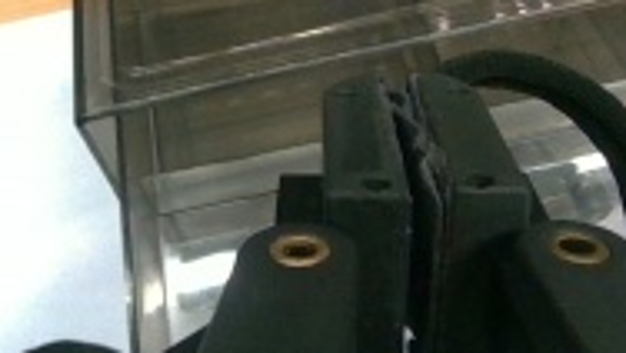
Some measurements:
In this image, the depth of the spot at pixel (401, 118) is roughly 102 mm.
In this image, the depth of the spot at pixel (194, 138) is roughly 184 mm.
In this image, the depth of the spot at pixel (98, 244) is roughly 255 mm.
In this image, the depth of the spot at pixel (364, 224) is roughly 80 mm.
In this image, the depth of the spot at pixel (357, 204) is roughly 80 mm.
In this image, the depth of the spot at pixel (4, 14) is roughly 343 mm.
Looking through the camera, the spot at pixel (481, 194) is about 79 mm away.
